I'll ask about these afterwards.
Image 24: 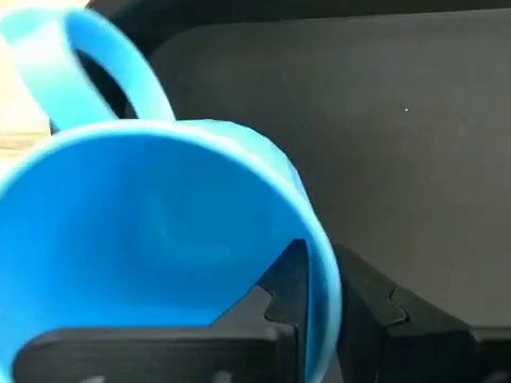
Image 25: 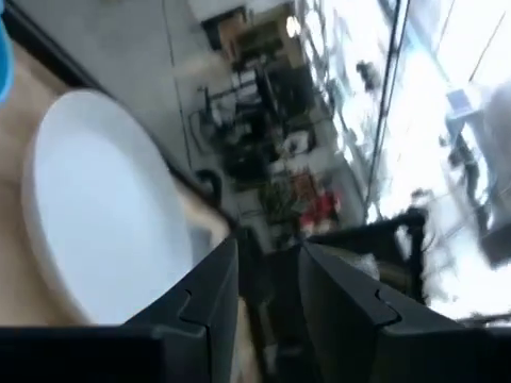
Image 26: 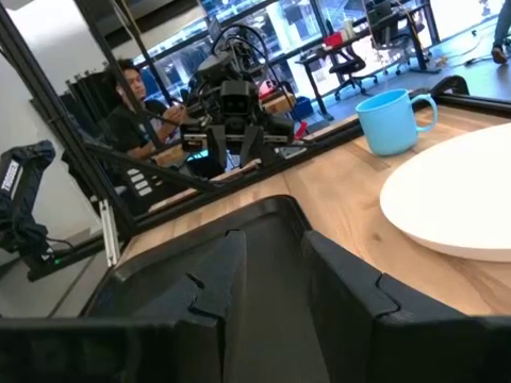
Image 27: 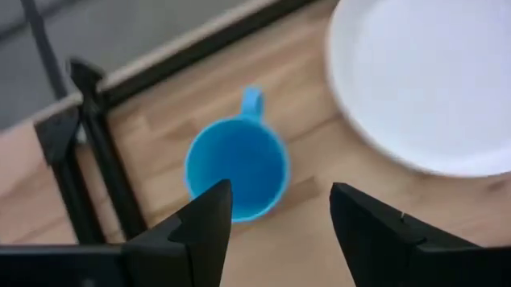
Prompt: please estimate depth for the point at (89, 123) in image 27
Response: about 32.1 cm

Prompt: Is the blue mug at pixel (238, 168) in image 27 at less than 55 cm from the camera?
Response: yes

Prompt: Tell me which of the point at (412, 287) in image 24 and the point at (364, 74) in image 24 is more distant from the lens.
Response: the point at (412, 287) in image 24

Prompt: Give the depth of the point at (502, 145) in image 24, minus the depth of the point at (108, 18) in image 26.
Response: -327.0 cm

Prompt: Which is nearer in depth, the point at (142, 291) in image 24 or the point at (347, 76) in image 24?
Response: the point at (142, 291) in image 24

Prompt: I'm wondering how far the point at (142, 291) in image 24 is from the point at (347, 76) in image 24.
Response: about 12.4 cm

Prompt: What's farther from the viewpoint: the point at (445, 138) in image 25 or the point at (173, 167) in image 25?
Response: the point at (445, 138) in image 25

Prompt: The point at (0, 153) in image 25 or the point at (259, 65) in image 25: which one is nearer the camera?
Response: the point at (0, 153) in image 25

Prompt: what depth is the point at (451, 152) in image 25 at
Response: about 353.7 cm

